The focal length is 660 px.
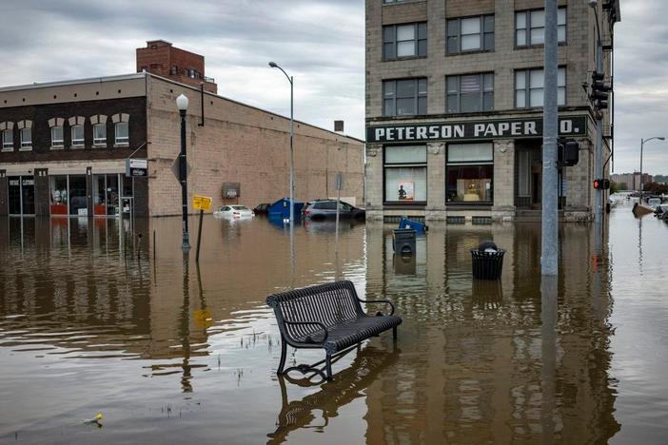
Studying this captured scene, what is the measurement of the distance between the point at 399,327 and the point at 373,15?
123 feet

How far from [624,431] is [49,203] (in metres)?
57.7

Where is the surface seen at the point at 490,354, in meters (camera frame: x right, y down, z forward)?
(1.99, 1.68, 8.44)

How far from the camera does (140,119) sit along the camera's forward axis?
5219cm

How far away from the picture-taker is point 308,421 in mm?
6109

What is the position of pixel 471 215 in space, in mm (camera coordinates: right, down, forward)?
(8774, -455, 42344)

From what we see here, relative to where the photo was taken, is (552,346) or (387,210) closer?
(552,346)

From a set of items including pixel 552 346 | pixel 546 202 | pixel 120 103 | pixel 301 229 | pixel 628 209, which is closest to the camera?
pixel 552 346

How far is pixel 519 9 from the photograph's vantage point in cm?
4106

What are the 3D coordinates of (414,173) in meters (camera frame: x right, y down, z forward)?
(5.37, -3.27, 44.34)

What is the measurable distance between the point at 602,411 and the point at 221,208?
51357 millimetres

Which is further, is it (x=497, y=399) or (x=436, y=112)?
(x=436, y=112)

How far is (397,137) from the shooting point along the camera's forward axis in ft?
144

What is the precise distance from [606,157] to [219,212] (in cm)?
4021

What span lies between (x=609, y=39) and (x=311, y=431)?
6524 centimetres

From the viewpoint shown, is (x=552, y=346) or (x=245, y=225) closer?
(x=552, y=346)

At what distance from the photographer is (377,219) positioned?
148 ft

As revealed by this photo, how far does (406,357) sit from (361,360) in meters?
0.58

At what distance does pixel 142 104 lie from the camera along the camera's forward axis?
52281 mm

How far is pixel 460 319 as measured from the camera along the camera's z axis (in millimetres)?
10750

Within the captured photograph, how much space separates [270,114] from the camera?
70.6m

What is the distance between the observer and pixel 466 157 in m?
42.8

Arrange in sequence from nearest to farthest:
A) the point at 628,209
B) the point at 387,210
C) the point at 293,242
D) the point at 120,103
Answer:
the point at 293,242
the point at 387,210
the point at 120,103
the point at 628,209
